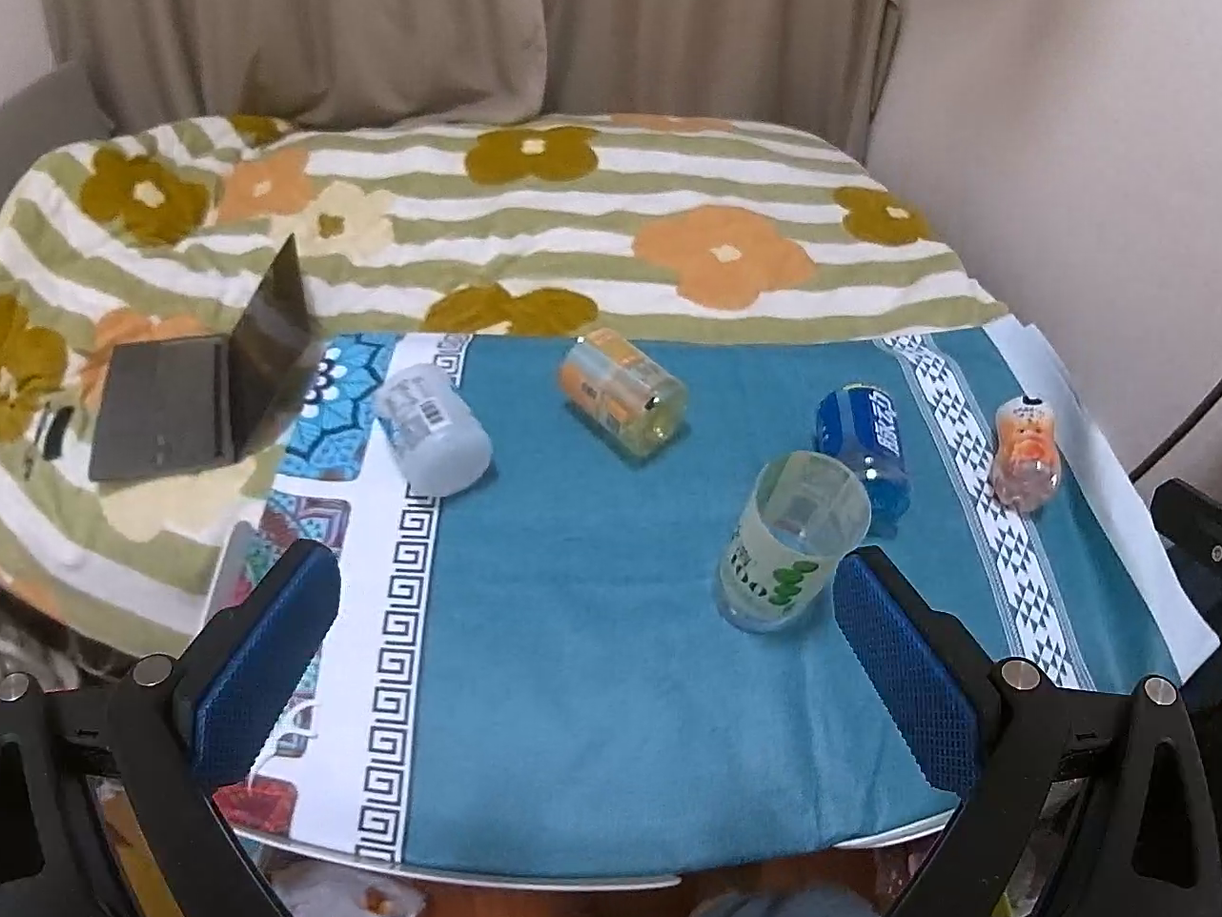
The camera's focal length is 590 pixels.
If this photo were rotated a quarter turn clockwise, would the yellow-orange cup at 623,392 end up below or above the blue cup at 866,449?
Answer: above
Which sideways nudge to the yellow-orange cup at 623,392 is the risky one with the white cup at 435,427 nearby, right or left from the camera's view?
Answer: left
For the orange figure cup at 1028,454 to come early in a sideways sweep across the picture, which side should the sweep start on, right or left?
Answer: right
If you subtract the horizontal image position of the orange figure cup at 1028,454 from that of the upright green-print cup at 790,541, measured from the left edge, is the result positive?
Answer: no
